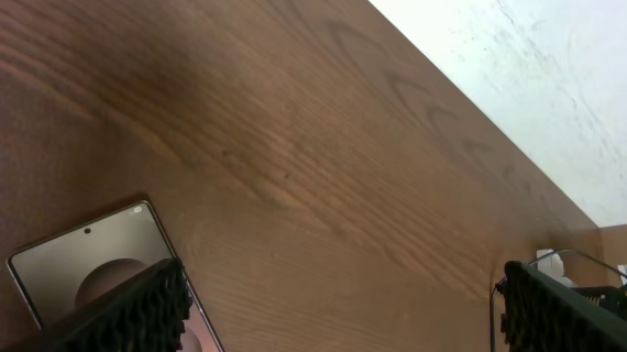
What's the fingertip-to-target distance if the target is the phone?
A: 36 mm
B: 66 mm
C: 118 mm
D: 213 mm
D
